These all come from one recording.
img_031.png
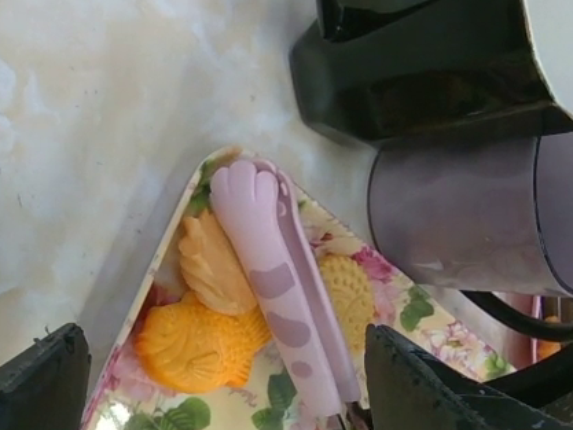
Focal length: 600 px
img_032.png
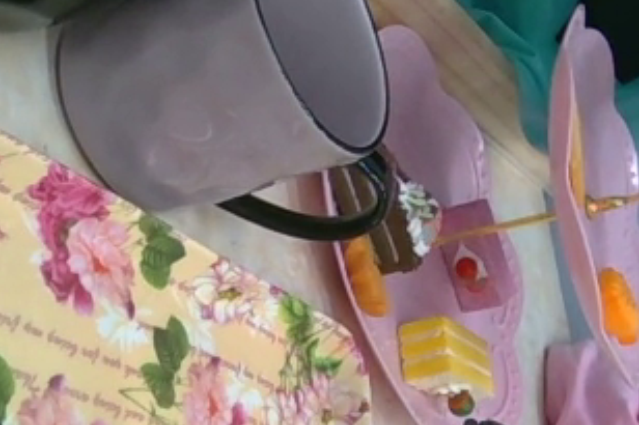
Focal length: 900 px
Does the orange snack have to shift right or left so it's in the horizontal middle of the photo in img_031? Right
